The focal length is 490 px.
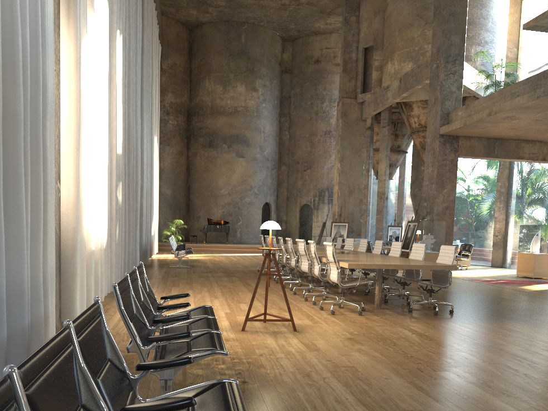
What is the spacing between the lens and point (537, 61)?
2407 centimetres

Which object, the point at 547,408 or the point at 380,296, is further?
the point at 380,296

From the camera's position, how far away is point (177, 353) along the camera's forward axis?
314 centimetres

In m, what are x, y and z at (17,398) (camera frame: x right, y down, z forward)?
(-0.62, 0.46, 1.14)

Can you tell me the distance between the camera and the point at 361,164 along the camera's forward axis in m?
20.5

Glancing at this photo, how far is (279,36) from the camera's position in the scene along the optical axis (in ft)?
91.8

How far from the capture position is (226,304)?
7.57 meters

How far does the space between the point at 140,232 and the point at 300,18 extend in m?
16.2

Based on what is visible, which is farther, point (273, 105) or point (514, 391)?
point (273, 105)

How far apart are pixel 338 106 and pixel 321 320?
15521 millimetres

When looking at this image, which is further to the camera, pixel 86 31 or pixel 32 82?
pixel 86 31

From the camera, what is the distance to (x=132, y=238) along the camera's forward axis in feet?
36.8

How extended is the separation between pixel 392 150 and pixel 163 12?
43.0 ft

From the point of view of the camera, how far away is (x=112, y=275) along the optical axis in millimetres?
8020

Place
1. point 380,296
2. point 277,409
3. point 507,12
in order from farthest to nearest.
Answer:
point 507,12 → point 380,296 → point 277,409

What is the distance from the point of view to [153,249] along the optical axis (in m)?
18.1

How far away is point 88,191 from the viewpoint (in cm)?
611

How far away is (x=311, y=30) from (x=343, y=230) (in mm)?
13242

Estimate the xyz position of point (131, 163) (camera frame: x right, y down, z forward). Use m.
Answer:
(-3.08, -0.89, 10.91)

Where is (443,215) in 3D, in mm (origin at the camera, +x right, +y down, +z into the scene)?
(4616, 274, 13512)

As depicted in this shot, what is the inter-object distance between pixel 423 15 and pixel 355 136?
16.4 ft

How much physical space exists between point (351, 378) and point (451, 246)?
418 cm

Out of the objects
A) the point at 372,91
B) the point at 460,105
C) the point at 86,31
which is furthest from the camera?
the point at 372,91
